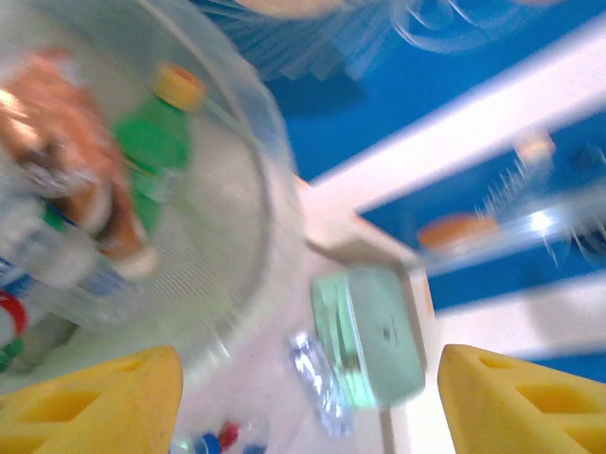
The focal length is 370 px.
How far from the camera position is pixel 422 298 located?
34.02 inches

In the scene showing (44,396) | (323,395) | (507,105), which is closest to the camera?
(44,396)

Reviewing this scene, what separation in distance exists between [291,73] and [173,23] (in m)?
0.195

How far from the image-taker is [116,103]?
27.8 cm

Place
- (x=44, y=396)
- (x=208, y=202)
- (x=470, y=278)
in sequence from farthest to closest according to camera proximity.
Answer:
(x=470, y=278), (x=208, y=202), (x=44, y=396)

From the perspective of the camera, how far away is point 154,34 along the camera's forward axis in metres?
0.260

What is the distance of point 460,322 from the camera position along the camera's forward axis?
2.589 ft

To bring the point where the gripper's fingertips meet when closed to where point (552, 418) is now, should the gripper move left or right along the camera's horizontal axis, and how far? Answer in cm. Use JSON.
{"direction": "right", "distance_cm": 3.8}

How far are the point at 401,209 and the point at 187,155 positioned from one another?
0.491 metres

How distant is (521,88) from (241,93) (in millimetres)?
375

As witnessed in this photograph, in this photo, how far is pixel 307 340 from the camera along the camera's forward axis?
2.014 feet

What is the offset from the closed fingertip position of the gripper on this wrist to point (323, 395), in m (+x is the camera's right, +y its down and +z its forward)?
(0.031, 0.248, 0.526)

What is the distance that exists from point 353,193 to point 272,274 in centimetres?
42.9

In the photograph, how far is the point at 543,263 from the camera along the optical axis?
0.723m

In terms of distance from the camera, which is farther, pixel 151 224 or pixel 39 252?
pixel 151 224

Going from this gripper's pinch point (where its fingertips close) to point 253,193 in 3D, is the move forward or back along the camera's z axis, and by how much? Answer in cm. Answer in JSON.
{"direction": "forward", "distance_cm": 18.6}

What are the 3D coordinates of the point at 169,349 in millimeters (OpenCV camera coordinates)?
(-32, 30, 89)

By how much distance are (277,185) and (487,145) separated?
415 millimetres

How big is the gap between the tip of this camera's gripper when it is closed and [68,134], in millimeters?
196

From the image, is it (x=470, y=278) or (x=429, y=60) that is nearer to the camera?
(x=429, y=60)

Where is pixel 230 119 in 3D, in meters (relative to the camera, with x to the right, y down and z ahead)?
(-0.056, -0.083, 0.288)

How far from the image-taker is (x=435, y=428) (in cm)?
74.7

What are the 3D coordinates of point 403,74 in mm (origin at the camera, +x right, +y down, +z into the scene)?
(119, -182, 442)

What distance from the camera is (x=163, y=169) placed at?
281 millimetres

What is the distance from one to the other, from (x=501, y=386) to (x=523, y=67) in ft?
1.584

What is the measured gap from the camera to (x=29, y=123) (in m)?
0.198

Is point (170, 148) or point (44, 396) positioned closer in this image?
point (44, 396)
